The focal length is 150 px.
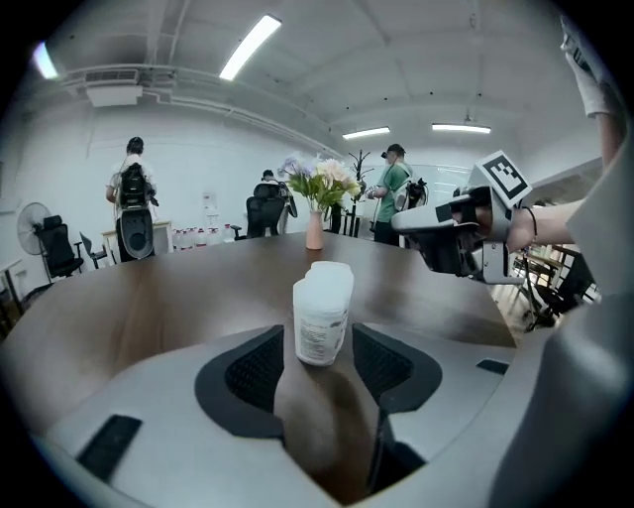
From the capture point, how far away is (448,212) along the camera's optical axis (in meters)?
0.130

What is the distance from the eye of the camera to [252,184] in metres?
2.947

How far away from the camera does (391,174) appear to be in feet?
4.074

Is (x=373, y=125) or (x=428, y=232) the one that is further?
(x=373, y=125)

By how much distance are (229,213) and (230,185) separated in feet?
1.914

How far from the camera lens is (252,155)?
2766 millimetres

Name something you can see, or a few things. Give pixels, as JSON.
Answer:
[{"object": "container", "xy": [322, 313]}]

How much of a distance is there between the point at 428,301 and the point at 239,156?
11.905ft

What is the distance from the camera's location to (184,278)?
25.4cm

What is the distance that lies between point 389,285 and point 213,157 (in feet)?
11.234

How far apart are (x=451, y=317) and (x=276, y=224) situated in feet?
6.052

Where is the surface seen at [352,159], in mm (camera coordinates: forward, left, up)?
(4437, -1111, 3091)

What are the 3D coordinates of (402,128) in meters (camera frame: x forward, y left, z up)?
(3.223, -2.408, 3.556)

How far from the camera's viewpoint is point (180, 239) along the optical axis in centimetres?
191.6

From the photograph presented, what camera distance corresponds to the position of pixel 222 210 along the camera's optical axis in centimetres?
260.6

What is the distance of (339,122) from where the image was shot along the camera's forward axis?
3479mm

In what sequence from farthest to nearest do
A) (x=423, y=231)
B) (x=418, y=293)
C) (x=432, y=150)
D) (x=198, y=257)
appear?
(x=432, y=150) > (x=198, y=257) > (x=418, y=293) > (x=423, y=231)

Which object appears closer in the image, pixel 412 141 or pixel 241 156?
pixel 241 156
